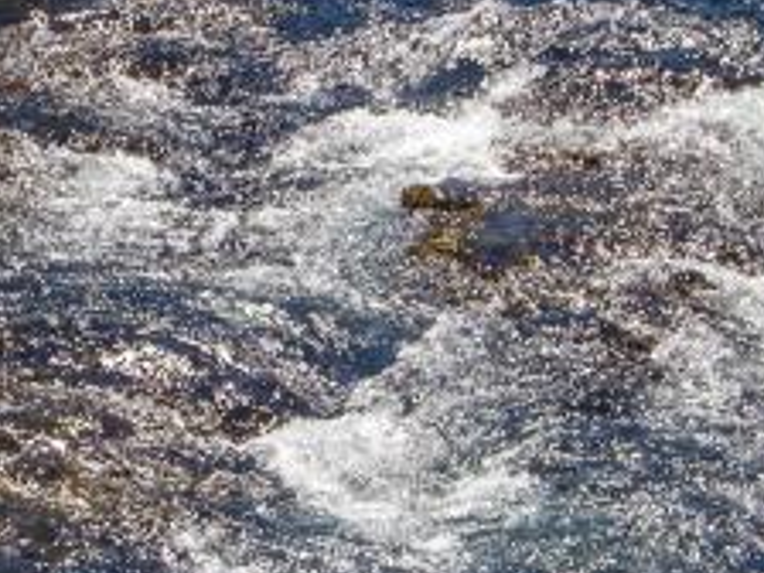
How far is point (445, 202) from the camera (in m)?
7.76
